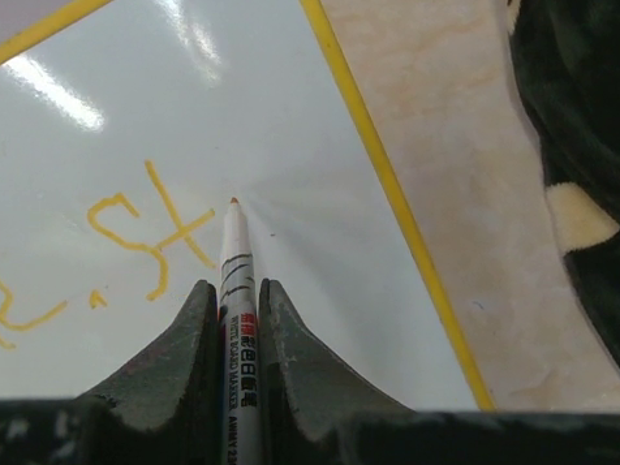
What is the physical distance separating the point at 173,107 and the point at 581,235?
0.25 m

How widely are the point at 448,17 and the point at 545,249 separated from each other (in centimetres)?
20.1

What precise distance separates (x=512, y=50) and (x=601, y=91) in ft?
0.32

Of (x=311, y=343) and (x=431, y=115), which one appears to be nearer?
(x=311, y=343)

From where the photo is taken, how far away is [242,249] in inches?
6.16

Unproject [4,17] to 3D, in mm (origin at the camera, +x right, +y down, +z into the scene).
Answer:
(-315, -221, 544)

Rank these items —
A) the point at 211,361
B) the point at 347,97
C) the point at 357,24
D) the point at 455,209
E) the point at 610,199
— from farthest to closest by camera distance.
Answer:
1. the point at 357,24
2. the point at 455,209
3. the point at 610,199
4. the point at 347,97
5. the point at 211,361

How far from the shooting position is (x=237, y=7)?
7.03 inches

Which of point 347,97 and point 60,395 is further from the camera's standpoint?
point 60,395

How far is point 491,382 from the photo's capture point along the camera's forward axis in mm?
329

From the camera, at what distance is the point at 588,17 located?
0.960ft

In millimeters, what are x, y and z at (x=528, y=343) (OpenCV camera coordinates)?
(122, 62, 331)

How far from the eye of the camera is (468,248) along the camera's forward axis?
364 millimetres

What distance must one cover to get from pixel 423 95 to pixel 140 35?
276 millimetres

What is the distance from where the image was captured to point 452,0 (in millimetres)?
444

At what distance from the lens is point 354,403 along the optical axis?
0.245 ft

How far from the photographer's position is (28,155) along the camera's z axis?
0.20 metres

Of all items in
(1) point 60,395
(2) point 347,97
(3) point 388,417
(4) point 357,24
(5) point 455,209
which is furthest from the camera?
(4) point 357,24

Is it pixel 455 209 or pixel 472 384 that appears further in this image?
pixel 455 209

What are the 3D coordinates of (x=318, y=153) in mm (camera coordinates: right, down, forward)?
(3, -28, 200)

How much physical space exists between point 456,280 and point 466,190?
62 millimetres

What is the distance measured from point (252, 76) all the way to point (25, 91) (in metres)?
0.08

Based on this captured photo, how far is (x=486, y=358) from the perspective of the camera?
334 mm
